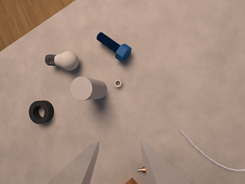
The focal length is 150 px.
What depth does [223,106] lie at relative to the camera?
0.28 m

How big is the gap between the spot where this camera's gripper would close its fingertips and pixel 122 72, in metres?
0.21

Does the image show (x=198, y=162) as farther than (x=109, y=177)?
No

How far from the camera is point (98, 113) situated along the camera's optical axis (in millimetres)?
338

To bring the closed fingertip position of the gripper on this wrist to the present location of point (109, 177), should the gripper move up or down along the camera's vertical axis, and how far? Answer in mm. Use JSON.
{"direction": "down", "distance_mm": 140}

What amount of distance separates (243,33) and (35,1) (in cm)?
182.5

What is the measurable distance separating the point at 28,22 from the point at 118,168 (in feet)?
5.75

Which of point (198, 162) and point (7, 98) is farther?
point (7, 98)

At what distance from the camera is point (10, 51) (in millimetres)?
392

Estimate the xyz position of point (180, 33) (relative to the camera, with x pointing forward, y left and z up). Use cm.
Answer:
(30.0, -11.7, 11.8)

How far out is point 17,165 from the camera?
0.39 metres

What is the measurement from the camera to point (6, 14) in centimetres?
156.6

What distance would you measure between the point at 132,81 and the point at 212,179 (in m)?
0.25

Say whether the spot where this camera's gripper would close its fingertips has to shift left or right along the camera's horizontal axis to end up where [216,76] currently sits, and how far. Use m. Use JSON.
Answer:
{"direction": "right", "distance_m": 0.184}

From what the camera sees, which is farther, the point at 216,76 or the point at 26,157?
the point at 26,157

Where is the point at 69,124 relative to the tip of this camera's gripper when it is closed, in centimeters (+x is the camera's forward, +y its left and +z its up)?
(21.1, 12.4, -2.6)

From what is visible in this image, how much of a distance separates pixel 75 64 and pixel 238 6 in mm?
341

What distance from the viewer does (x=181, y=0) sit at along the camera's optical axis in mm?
299

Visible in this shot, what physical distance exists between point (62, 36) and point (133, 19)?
176 mm

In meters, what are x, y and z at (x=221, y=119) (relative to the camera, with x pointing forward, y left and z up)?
(0.284, -0.191, -0.052)

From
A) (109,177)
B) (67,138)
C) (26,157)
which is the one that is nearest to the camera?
(109,177)

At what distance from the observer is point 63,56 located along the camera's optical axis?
1.022ft

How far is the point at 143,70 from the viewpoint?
1.038ft

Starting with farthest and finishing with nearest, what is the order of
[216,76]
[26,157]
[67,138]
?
[26,157] > [67,138] > [216,76]

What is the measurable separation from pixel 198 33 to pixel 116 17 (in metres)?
0.18

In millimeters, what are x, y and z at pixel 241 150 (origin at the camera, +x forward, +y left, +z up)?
(277, -223, -109)

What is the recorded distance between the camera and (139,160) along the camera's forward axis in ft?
1.04
